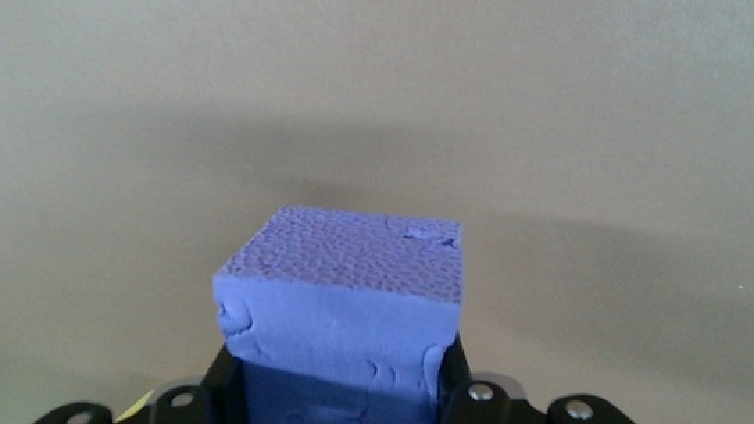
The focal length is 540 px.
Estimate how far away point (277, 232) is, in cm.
15.7
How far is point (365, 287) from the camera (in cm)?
12.5
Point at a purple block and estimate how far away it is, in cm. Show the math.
Pixel: (339, 302)
Opposite edges: (227, 343), (451, 343)
Apparent span = 451 - 227 = 224 px
Actual span: about 5.4 cm
Distance = focal length * actual span / apparent span = 540 * 5.4 / 224 = 13.0 cm
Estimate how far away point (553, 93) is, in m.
0.288
